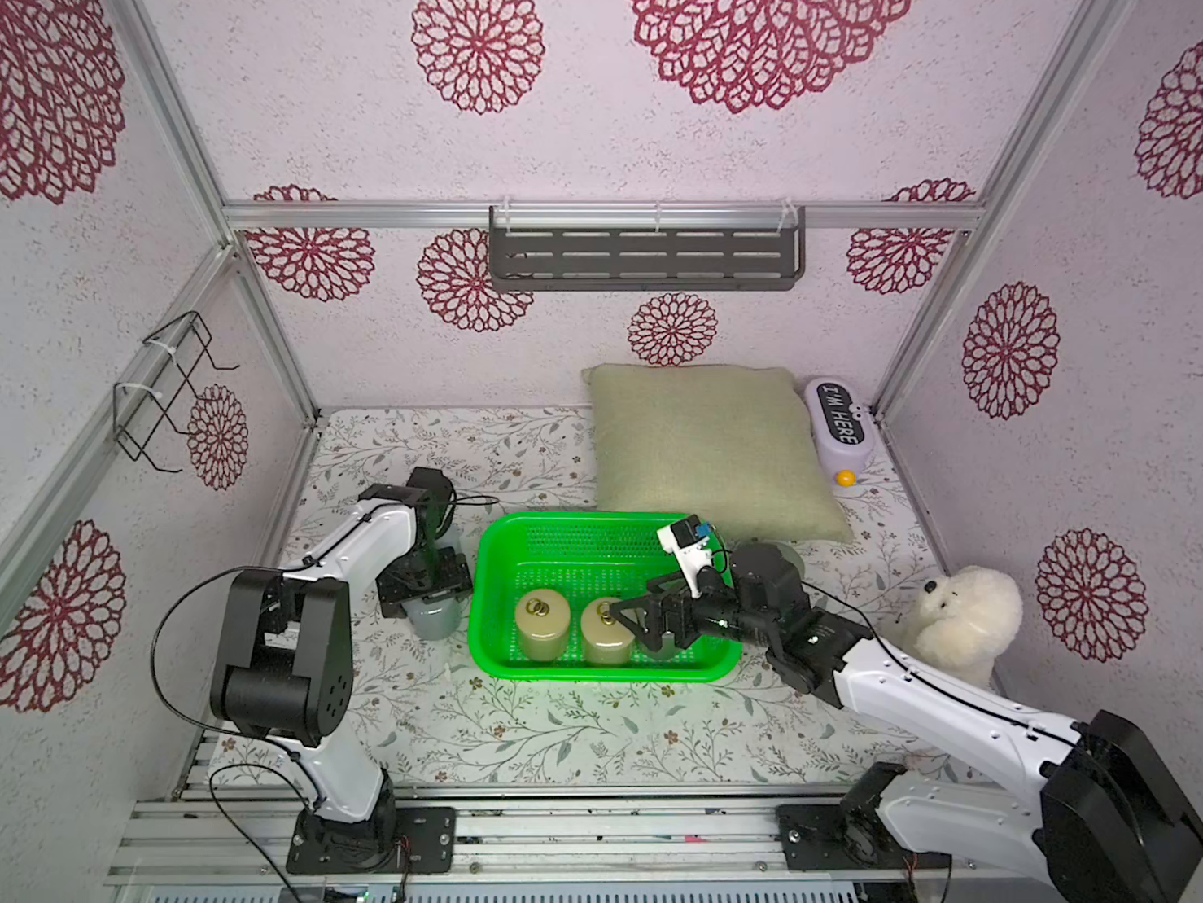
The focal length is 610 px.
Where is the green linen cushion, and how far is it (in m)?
(729, 443), 1.009 m
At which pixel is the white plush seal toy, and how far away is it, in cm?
(961, 620), 74.0 cm
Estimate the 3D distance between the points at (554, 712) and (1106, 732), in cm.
60.9
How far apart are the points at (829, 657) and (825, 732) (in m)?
0.331
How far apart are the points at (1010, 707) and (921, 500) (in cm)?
75.8
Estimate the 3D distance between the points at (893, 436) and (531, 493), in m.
0.775
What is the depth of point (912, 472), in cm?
120.4
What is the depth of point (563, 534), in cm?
97.4
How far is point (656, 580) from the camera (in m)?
0.834
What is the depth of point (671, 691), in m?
0.878
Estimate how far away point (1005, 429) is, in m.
0.948
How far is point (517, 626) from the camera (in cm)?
84.9
